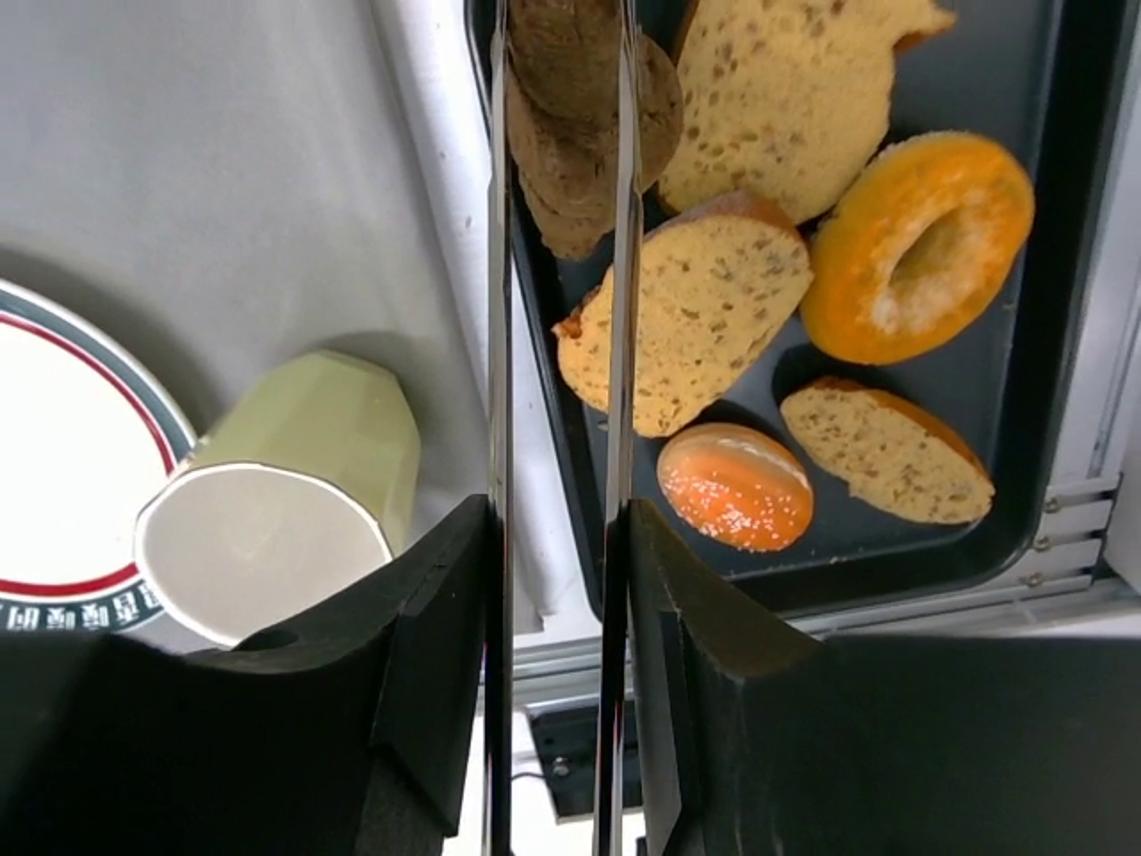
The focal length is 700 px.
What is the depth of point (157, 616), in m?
0.351
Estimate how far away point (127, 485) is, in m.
0.330
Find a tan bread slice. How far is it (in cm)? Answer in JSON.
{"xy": [901, 462], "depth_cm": 32.9}
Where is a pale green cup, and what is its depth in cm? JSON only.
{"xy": [287, 503], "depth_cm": 22.5}
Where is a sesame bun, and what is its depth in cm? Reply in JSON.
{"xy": [731, 480], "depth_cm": 31.8}
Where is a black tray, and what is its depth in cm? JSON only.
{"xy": [1027, 72], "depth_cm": 27.6}
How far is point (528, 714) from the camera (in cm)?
44.1
